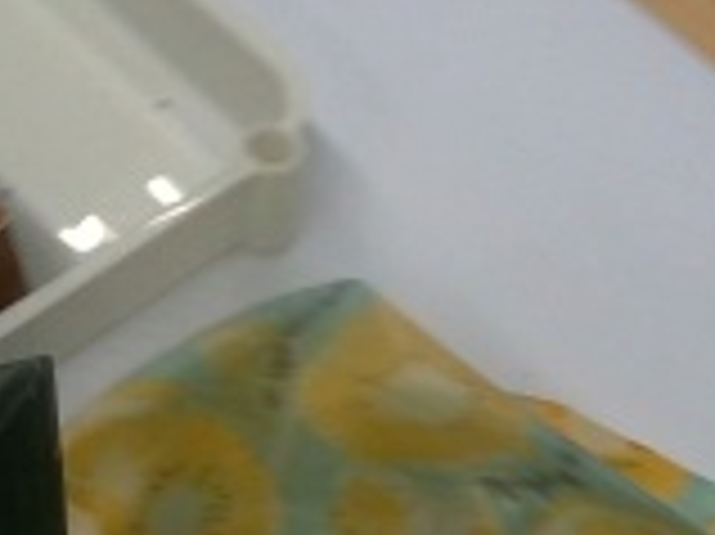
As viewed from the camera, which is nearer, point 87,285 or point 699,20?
point 87,285

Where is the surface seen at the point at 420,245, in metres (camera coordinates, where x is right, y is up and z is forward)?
(0.019, 0.006, 0.293)

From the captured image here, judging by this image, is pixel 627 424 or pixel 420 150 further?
pixel 420 150

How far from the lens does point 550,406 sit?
10.22 inches

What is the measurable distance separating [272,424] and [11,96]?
0.511 ft

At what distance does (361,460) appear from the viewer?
0.201m

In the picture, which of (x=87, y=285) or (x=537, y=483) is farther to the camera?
(x=87, y=285)

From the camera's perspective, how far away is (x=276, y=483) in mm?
208

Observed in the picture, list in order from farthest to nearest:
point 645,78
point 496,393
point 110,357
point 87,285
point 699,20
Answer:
point 699,20 → point 645,78 → point 110,357 → point 87,285 → point 496,393

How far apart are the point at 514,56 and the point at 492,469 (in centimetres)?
18.7

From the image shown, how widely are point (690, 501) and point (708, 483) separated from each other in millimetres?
13

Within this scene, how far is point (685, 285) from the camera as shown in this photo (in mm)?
297

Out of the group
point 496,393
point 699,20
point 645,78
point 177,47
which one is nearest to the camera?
point 496,393

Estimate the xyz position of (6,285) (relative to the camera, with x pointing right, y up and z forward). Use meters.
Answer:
(-0.079, -0.004, 0.221)

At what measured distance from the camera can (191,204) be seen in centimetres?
24.0

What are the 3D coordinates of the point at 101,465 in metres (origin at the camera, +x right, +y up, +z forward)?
(-0.044, -0.034, 0.164)

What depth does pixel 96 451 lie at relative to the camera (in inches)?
6.40

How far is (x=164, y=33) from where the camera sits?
0.989ft

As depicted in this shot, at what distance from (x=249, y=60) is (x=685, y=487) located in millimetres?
161

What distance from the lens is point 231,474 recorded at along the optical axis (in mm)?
208

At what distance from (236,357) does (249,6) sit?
0.185 m

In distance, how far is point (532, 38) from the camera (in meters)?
0.347

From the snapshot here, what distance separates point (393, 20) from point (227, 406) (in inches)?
7.36
